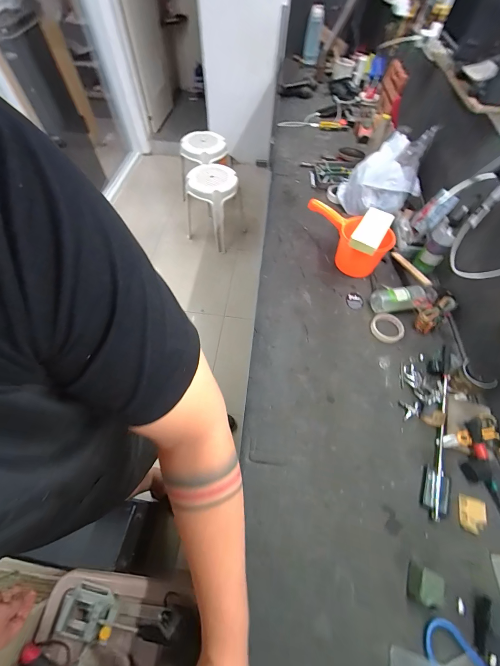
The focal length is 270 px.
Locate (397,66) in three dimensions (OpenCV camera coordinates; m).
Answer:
(0.687, -1.242, 1.246)

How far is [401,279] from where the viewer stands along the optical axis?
2.789 feet

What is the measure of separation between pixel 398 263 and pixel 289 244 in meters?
0.360

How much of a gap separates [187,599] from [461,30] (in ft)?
5.395

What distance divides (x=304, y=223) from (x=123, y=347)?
38.47 inches

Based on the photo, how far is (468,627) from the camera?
0.459m

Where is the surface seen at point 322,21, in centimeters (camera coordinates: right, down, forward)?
(47.3, -203.2, 173.9)

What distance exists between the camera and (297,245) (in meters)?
0.955

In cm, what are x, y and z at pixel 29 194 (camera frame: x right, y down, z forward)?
(-10.3, -6.5, 12.5)

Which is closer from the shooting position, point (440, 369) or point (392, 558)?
point (392, 558)

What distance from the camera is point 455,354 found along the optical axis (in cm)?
75.1

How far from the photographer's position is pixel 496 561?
1.653 feet

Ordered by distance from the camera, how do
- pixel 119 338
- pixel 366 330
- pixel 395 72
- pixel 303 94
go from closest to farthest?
1. pixel 119 338
2. pixel 366 330
3. pixel 395 72
4. pixel 303 94

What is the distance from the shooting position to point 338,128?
139.9 cm

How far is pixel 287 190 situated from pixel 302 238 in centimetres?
29.3

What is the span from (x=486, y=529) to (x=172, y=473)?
2.157 ft

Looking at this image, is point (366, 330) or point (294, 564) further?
point (366, 330)

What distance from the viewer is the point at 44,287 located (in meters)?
0.134

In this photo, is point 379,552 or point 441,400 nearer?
point 379,552

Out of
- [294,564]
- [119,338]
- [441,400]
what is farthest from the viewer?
[441,400]

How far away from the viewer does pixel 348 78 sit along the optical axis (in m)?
1.567

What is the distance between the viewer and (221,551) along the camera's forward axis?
30.9 centimetres

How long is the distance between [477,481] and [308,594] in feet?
1.367
